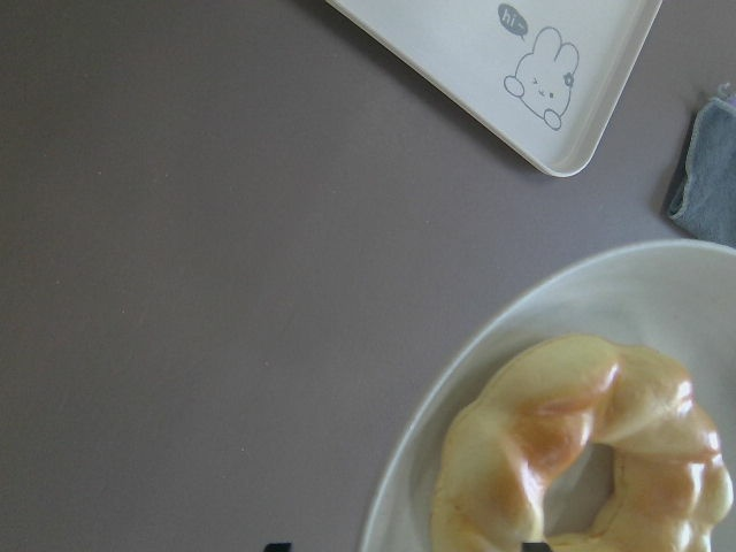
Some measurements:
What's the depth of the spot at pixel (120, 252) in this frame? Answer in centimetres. 28.5 cm.
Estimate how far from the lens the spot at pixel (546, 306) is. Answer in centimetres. 17.2 cm.
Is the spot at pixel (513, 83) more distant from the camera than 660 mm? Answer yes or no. No.
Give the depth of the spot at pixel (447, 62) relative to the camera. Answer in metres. 0.354 m.
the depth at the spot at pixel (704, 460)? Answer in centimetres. 17.4 cm.
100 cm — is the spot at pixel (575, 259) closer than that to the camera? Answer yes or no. Yes.
